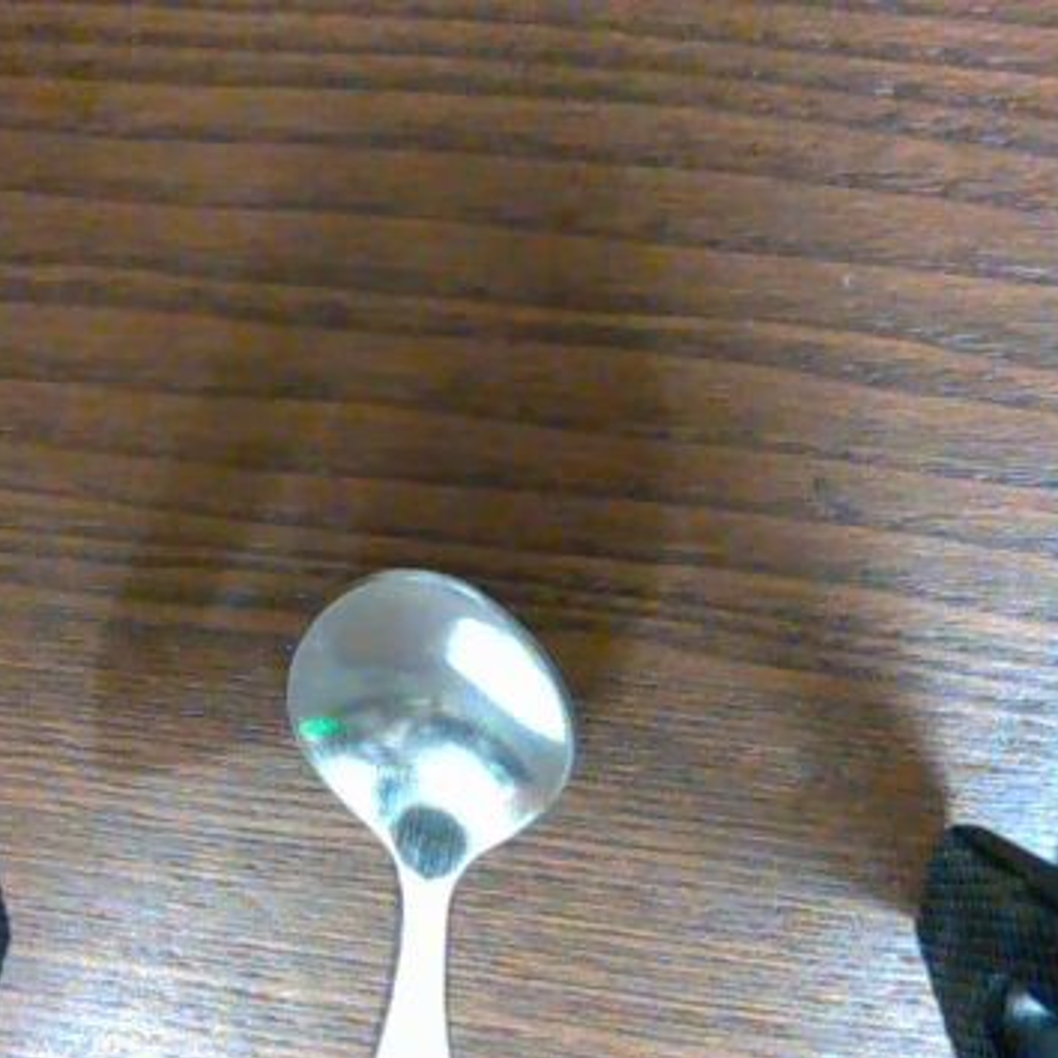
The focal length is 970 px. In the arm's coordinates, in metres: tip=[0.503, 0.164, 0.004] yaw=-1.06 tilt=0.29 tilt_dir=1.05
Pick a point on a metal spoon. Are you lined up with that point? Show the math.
Metal spoon: pixel (428, 706)
Going straight down, the gripper lands at: (464, 863)
Gap right in the image ~ -0.002 m
Gap up in the image ~ 0.018 m
Image right, in the arm's axes = (cos(yaw), sin(yaw)) = (cos(-1.06), sin(-1.06)) = (0.489, -0.872)
Image up, in the arm's axes = (-sin(yaw), cos(yaw)) = (0.872, 0.489)
Move = gap right * image right + gap up * image up = -0.002 * (0.489, -0.872) + 0.018 * (0.872, 0.489) = (0.015, 0.011) m
Goal = tip + move = (0.503, 0.164) + (0.015, 0.011) = (0.518, 0.175) m
Distance to move = sqrt(0.015**2 + 0.011**2) = 0.019 m
Lined up (within 0.02 m)? 0.019 < 0.02, so yes
